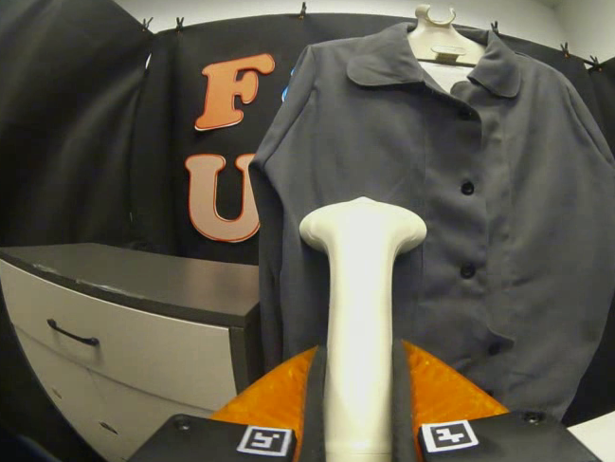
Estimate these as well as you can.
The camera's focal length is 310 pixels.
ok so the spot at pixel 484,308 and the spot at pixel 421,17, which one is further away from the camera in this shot spot at pixel 421,17
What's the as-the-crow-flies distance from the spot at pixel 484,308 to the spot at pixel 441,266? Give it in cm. 7.3
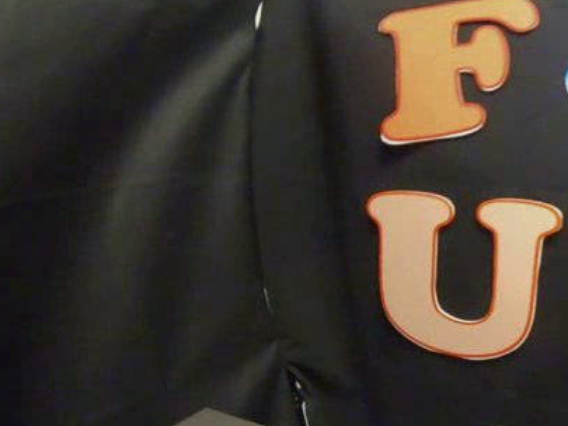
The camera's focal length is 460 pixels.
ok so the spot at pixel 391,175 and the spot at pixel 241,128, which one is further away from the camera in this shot spot at pixel 241,128
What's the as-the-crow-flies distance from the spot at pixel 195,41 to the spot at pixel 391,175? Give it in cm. 52.2
